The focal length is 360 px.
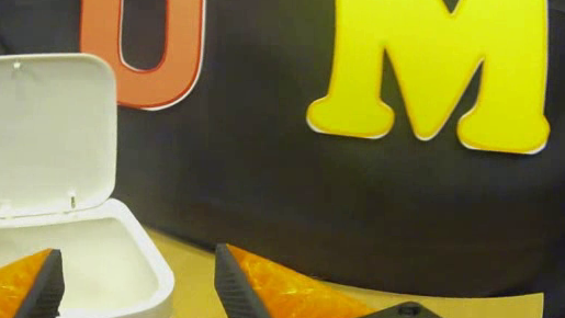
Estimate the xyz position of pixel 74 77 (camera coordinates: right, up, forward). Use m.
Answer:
(-0.188, 0.083, 0.271)

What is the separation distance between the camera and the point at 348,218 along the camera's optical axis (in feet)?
1.756

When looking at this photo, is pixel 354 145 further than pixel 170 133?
No

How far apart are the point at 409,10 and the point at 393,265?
0.428m

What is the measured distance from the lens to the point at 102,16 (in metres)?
0.515

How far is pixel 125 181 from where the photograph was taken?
2.065 feet

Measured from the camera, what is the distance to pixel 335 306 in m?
0.113

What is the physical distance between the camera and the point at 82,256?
14.42 inches

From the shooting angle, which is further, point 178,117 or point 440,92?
point 178,117

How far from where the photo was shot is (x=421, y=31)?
407 mm

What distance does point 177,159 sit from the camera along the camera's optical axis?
0.571m

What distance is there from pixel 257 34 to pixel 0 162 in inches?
14.85

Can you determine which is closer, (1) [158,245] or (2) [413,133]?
(2) [413,133]

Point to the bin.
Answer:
(83,308)

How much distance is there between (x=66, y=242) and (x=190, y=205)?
0.273 m

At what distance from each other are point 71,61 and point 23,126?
0.287ft

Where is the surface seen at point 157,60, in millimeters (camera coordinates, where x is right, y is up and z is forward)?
(-196, 179, 516)

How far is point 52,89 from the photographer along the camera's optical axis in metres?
0.262
